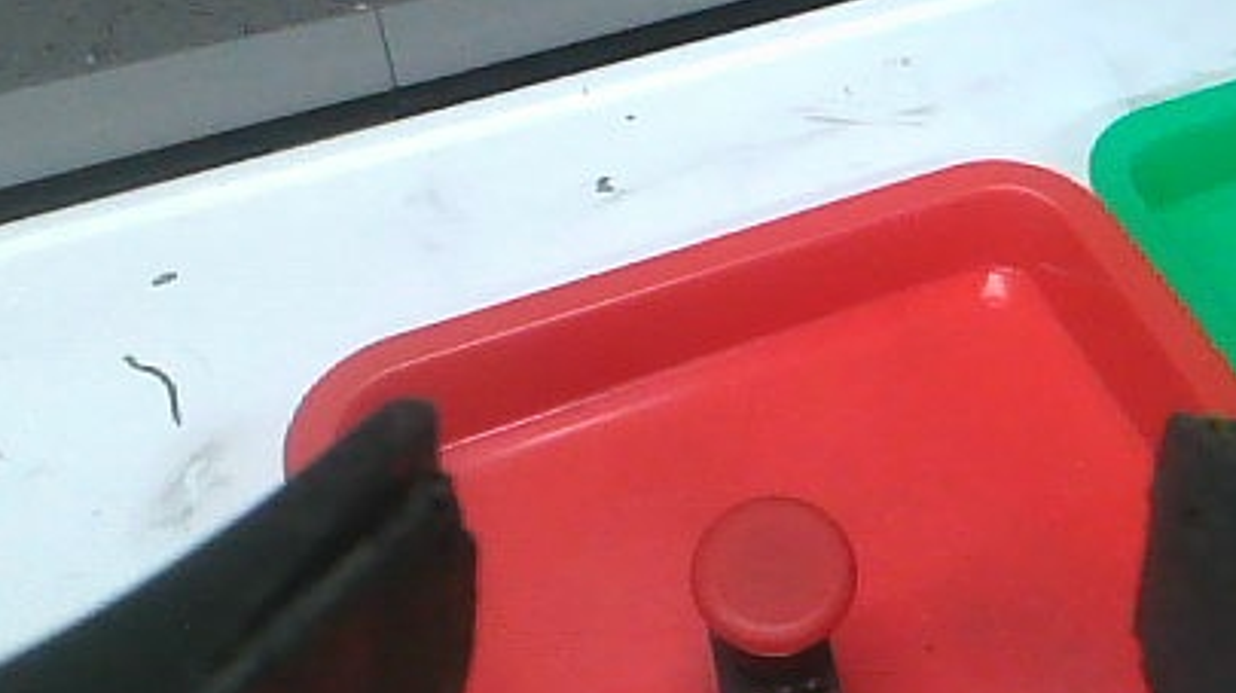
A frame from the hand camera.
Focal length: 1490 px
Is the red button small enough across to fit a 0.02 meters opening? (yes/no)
no
